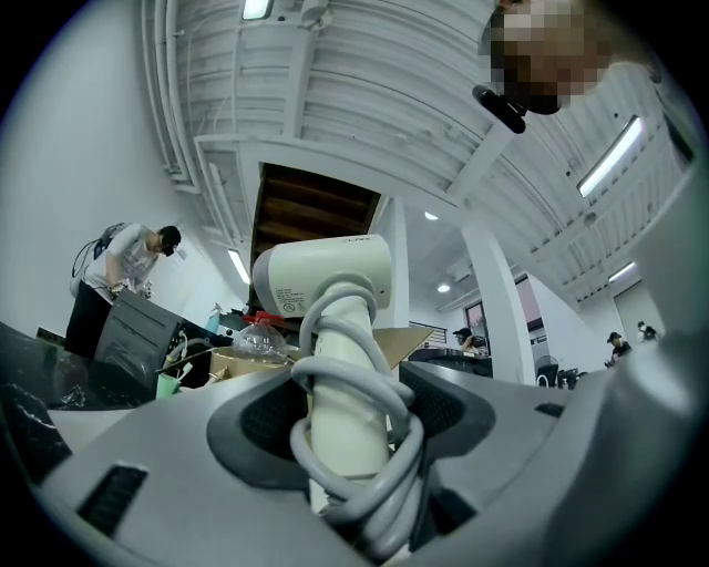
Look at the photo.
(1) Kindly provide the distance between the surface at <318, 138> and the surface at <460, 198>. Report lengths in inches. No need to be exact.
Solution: 60 in.
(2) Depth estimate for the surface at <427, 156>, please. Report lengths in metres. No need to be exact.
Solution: 1.30 m.
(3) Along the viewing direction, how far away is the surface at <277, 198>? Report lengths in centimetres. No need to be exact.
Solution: 168 cm.
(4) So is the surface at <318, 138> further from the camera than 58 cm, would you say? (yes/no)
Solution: Yes.
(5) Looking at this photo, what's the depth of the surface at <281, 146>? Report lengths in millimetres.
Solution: 1167 mm.
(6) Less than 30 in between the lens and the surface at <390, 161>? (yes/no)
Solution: No.
